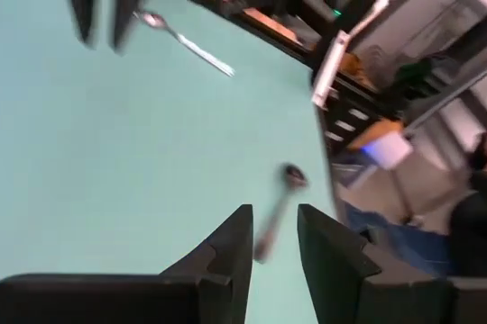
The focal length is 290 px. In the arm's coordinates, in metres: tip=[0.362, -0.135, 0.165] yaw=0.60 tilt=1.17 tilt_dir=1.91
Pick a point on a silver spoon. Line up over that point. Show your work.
Silver spoon: pixel (185, 40)
Going straight down, the gripper lands: below the picture
Gap right in the picture ≈ -0.036 m
Gap up in the picture ≈ 0.401 m
Picture right, in the arm's axes = (cos(yaw), sin(yaw)) = (cos(0.60), sin(0.60)) = (0.825, 0.565)
Picture up, in the arm's axes = (-sin(yaw), cos(yaw)) = (-0.565, 0.825)
Move = gap right × picture right + gap up × picture up = -0.036 × (0.825, 0.565) + 0.401 × (-0.565, 0.825) = (-0.256, 0.310) m
Goal = tip + move = (0.362, -0.135) + (-0.256, 0.310) = (0.106, 0.175) m
Length of the move = √((-0.256)² + 0.310²) = 0.402 m
Lined up before the move (within 0.02 m)? 0.402 ≥ 0.02, so no
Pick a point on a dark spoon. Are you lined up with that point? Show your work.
Dark spoon: pixel (275, 214)
Going straight down, the gripper lands: below the picture
Gap right in the picture ≈ 0.126 m
Gap up in the picture ≈ 0.135 m
Picture right, in the arm's axes = (cos(yaw), sin(yaw)) = (cos(0.60), sin(0.60)) = (0.825, 0.565)
Picture up, in the arm's axes = (-sin(yaw), cos(yaw)) = (-0.565, 0.825)
Move = gap right × picture right + gap up × picture up = 0.126 × (0.825, 0.565) + 0.135 × (-0.565, 0.825) = (0.028, 0.183) m
Goal = tip + move = (0.362, -0.135) + (0.028, 0.183) = (0.390, 0.048) m
Length of the move = √(0.028² + 0.183²) = 0.185 m
Lined up (within 0.02 m)? 0.185 ≥ 0.02, so no
